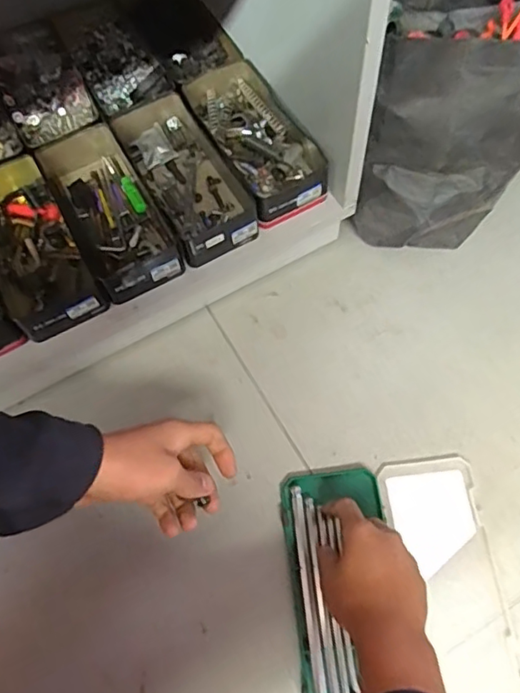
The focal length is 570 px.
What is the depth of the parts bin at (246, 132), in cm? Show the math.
Opposite edges: (218, 68), (304, 207)
Actual span ≈ 18.1 cm
Span in the image = √((304 − 218)² + (207 − 68)²) = 163 px
Distance from the camera = focal length × actual span / span in the image = 570 × 18.1 / 163 = 63.3 cm
